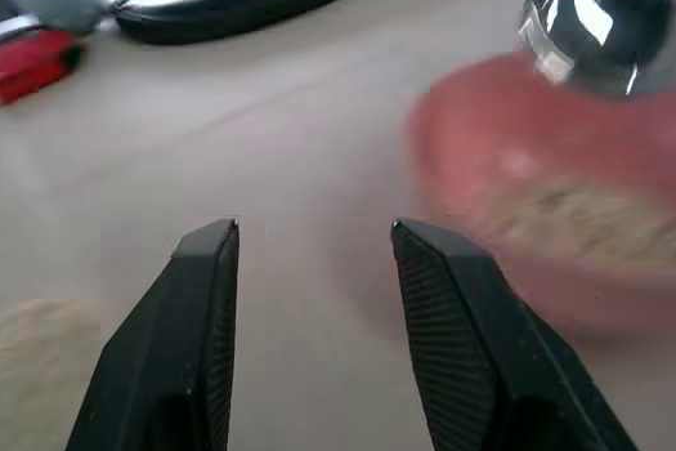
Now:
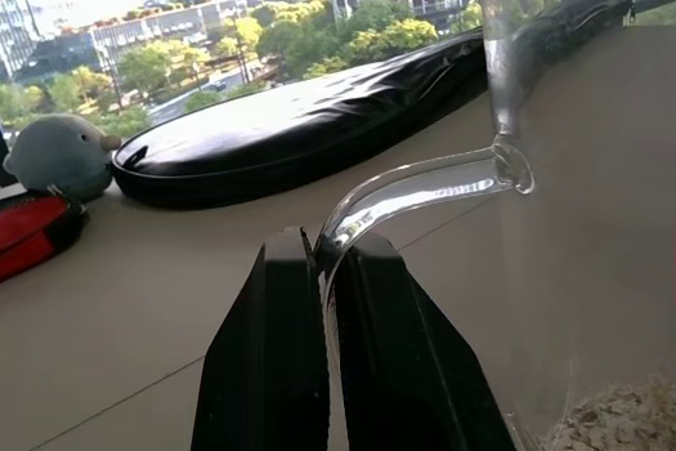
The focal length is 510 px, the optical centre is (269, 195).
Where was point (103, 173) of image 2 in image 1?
[95, 10]
